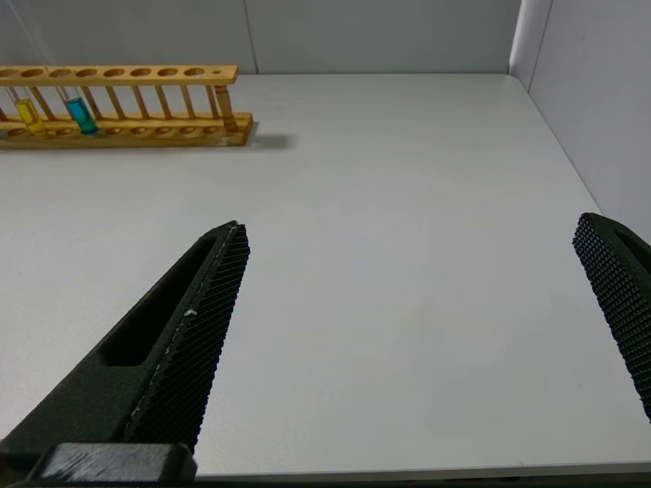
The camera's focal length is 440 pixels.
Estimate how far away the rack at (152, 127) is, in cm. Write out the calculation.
Actual size ≈ 9.4 cm
Opposite edges: (96, 66), (97, 147)
Size in the image = √((97 − 96)² + (147 − 66)²) = 81 px
Depth = focal length × actual size / size in the image = 440 × 9.4 / 81 = 51.1 cm
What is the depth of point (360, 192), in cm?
49.9
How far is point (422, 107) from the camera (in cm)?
68.7
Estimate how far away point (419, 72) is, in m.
0.786
